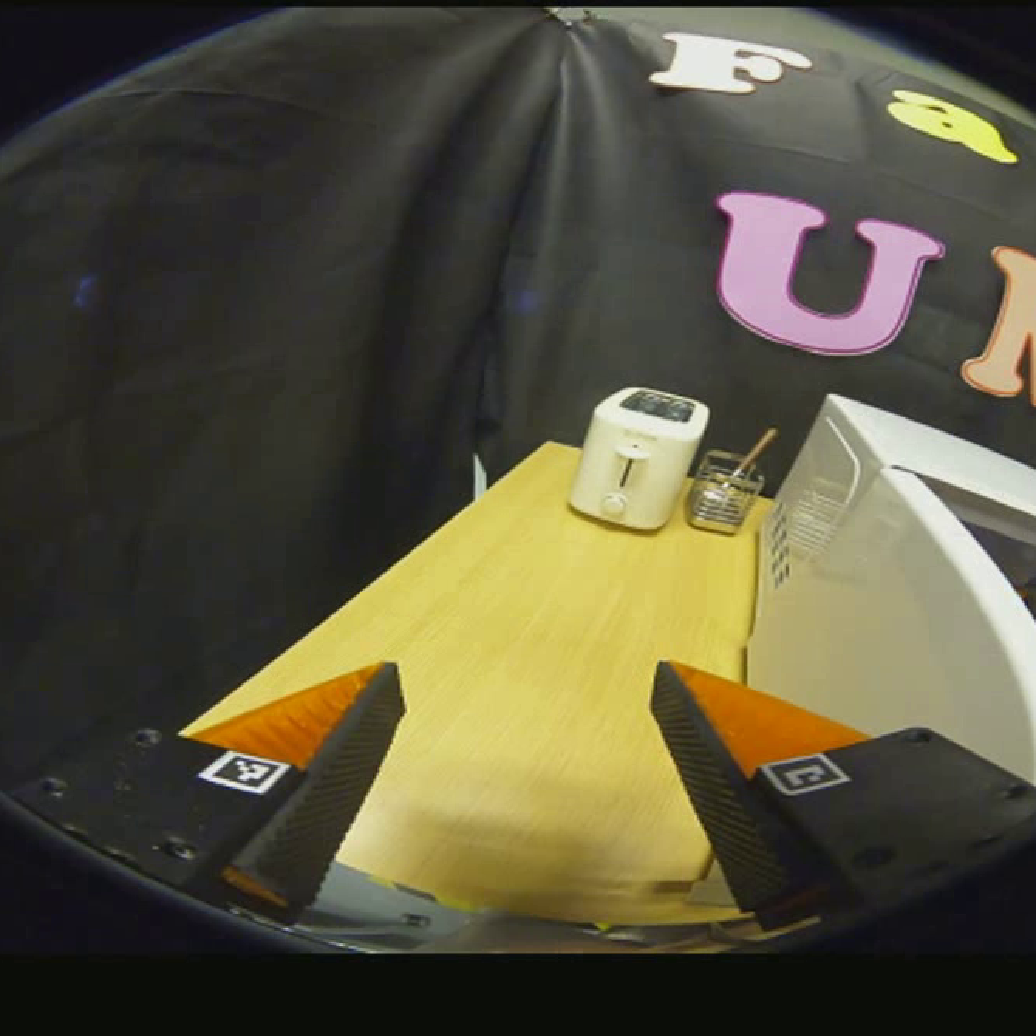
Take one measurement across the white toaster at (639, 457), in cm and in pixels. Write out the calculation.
Physical size ≈ 11.8 cm
Edges: (584, 439), (687, 473)
Size in pixels = √((687 - 584)² + (473 - 439)²) = 108 px
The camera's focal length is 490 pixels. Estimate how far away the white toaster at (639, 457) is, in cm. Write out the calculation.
Distance = focal length · physical size / size in pixels = 490 · 11.8 / 108 = 53.5 cm
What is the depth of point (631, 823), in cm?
22.5
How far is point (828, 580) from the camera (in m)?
0.30
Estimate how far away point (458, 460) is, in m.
0.80
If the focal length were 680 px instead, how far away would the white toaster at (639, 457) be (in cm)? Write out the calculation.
Distance = focal length · physical size / size in pixels = 680 · 11.8 / 108 = 74.3 cm
